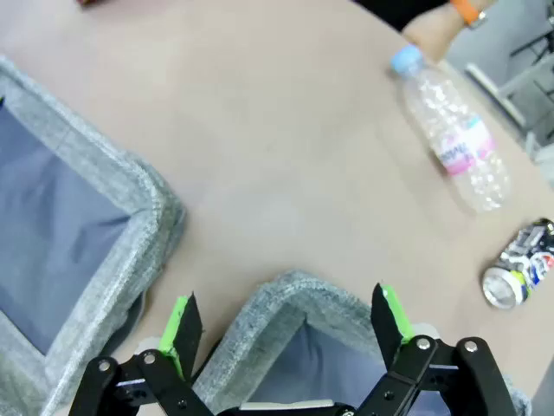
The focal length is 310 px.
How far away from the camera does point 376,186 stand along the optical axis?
267 mm

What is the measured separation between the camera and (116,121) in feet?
0.803

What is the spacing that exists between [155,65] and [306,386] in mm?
309

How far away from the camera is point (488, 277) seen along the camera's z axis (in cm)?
26.7

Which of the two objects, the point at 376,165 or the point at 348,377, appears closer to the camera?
the point at 348,377

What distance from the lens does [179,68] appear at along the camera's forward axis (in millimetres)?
258

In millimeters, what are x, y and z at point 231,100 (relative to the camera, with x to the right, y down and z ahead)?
(-38, -101, 260)

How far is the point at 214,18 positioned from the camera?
27.0cm

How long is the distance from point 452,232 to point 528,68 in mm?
1746

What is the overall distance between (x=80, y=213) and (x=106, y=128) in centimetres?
7.7

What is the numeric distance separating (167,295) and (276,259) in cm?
9.1

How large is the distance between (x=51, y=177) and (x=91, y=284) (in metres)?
0.100

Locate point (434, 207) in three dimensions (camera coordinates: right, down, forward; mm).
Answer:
(150, -9, 273)

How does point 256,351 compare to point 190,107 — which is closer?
point 256,351

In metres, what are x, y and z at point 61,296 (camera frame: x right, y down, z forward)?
(-0.176, 0.065, 0.214)

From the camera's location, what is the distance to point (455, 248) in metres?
0.271

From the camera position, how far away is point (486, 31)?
1271 millimetres

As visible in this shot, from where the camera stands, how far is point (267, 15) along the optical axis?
27.8 cm

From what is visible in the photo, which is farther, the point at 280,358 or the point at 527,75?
the point at 527,75

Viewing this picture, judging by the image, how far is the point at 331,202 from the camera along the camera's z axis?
0.260 meters

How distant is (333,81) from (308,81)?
0.080 feet
